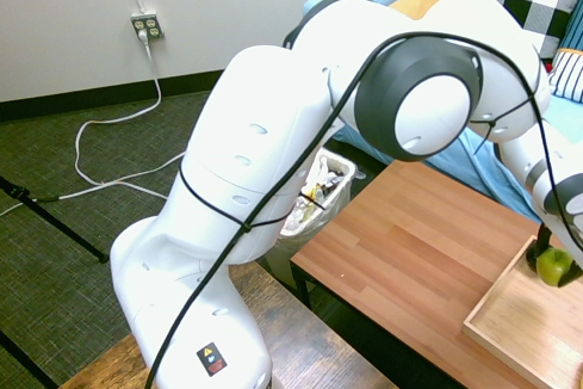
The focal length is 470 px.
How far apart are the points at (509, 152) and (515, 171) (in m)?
0.031
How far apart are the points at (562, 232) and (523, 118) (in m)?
0.406
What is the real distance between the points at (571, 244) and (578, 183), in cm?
20.6
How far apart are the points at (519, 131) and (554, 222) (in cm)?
39.1
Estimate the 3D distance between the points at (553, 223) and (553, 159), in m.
0.222
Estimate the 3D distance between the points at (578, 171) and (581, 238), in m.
0.190
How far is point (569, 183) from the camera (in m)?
0.660
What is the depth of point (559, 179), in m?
0.665
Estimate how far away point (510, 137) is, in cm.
54.5
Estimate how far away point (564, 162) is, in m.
0.673
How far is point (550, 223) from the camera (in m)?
0.873
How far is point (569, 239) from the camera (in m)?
0.827
